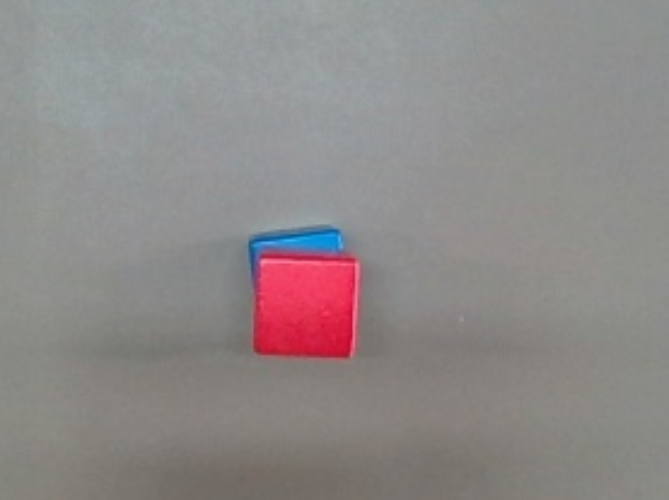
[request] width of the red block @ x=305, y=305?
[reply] 5.0 centimetres
